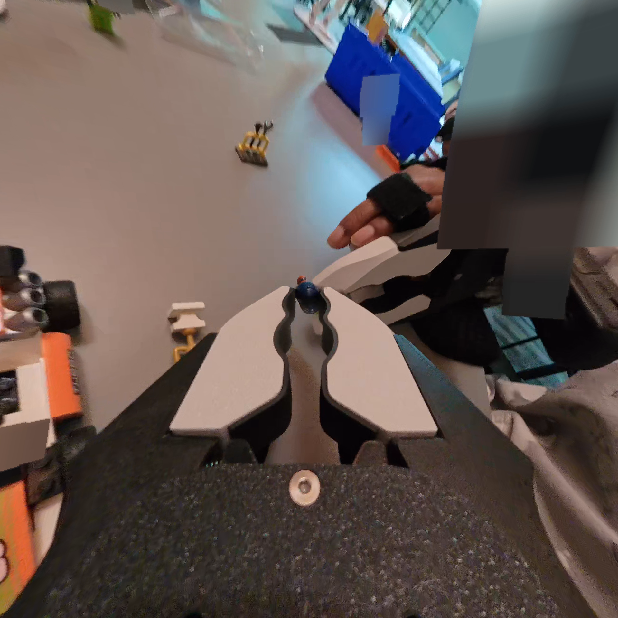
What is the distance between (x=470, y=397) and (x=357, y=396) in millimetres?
286

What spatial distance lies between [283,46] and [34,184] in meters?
0.61

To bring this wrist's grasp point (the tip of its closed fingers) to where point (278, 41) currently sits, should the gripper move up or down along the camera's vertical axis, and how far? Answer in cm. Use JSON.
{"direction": "up", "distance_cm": 53.8}

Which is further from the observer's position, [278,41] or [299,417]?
[278,41]

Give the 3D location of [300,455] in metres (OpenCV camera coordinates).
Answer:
(-0.005, 0.086, 0.152)

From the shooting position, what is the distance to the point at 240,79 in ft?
1.10

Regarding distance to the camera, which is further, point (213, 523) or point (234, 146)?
point (234, 146)

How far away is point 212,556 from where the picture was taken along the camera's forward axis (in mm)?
41

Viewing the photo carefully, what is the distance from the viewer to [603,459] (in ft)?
0.69

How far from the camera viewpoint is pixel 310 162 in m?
0.34

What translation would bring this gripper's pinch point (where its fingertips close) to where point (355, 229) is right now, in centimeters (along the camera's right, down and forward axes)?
(3.3, -4.6, 3.5)

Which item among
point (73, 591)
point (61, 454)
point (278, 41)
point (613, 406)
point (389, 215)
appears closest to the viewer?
point (73, 591)

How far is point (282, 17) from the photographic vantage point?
64.8cm

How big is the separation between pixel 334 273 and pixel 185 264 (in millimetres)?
96

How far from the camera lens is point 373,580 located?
1.53 inches

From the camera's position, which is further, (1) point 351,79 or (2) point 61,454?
(1) point 351,79

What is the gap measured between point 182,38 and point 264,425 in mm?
430

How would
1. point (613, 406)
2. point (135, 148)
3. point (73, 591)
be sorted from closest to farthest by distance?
point (73, 591)
point (135, 148)
point (613, 406)

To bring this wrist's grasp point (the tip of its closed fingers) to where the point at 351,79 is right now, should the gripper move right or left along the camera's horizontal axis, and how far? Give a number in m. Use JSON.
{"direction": "right", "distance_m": 0.094}

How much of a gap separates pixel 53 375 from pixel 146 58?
305mm

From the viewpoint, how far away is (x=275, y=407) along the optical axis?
6.9 cm

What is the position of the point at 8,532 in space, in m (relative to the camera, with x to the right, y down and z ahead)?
(-0.089, 0.067, 0.077)

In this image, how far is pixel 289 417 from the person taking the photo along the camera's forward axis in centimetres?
7.8

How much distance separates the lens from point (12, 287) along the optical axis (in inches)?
3.78

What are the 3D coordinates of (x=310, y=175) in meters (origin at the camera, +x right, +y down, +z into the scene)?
(0.002, -0.165, 0.321)

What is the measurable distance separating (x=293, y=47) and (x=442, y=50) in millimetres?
6370

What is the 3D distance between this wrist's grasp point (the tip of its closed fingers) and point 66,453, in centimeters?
11.4
